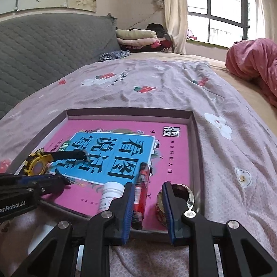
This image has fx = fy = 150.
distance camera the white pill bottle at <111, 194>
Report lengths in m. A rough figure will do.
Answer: It's roughly 0.14 m from the lens.
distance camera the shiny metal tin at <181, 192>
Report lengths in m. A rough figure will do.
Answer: It's roughly 0.13 m from the lens.
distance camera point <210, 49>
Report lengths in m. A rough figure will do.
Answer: It's roughly 2.15 m from the lens.
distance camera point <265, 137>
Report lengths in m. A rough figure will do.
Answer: It's roughly 0.24 m from the lens.
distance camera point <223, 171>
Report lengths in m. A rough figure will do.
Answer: It's roughly 0.19 m from the lens.
